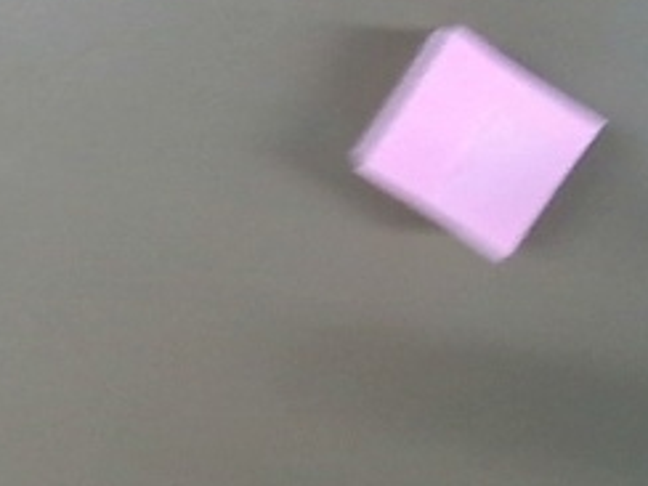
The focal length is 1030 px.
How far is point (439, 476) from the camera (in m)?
0.452
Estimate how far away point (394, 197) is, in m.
0.436
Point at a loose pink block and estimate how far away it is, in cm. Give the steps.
Pixel: (479, 139)
Edges: (425, 217), (524, 69)
Span in the image = √((524 - 425)² + (217 - 69)²) = 178 px
Actual span ≈ 6.3 cm
Depth = focal length × actual span / span in the image = 1030 × 6.3 / 178 = 36.5 cm
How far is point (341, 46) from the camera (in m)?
0.430
